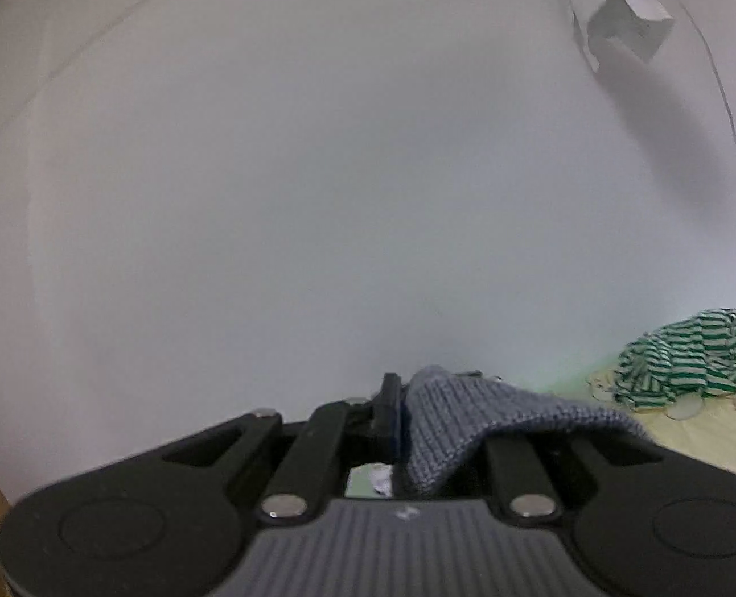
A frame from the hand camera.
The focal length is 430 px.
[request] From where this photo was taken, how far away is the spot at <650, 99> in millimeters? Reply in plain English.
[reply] Roughly 646 millimetres from the viewpoint.
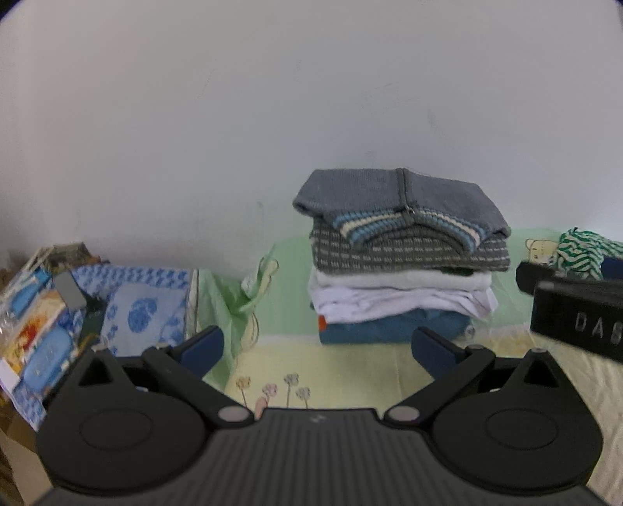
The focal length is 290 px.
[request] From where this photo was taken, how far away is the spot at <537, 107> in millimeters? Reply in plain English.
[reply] Roughly 347 millimetres from the viewpoint.
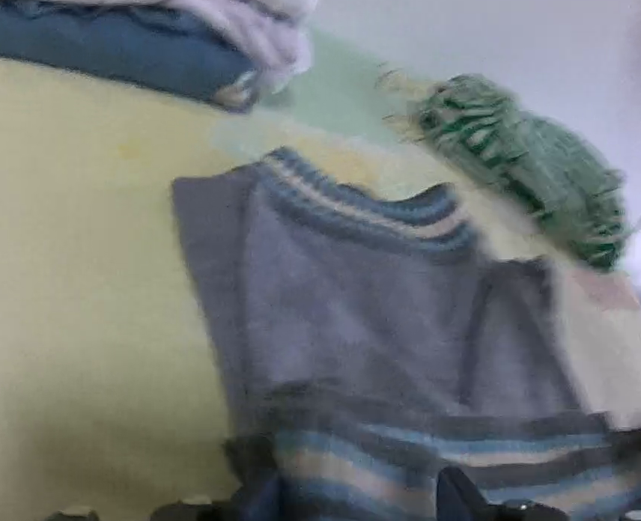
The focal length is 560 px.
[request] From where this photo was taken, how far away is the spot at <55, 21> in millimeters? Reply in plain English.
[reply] Roughly 299 millimetres from the viewpoint.
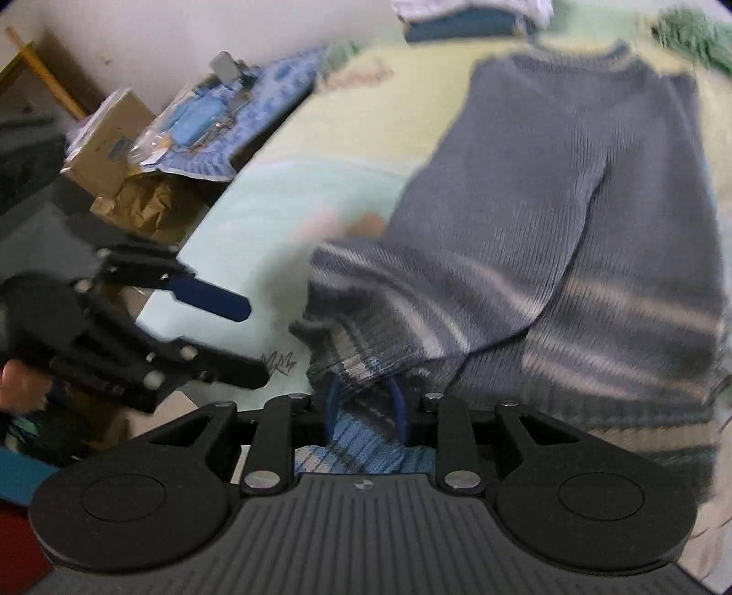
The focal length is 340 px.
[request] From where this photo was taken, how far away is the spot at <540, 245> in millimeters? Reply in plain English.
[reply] Roughly 164 millimetres from the viewpoint.
